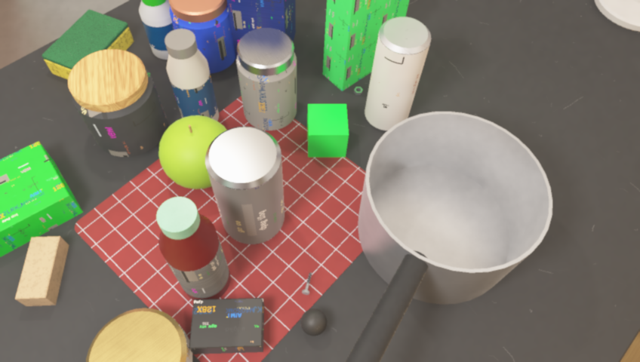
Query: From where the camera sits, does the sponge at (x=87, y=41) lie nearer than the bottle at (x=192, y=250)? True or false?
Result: False
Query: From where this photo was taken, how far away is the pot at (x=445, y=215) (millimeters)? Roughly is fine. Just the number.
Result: 542
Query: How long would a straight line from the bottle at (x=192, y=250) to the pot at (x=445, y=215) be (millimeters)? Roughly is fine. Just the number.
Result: 280
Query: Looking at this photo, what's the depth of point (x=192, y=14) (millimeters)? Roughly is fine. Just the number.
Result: 557
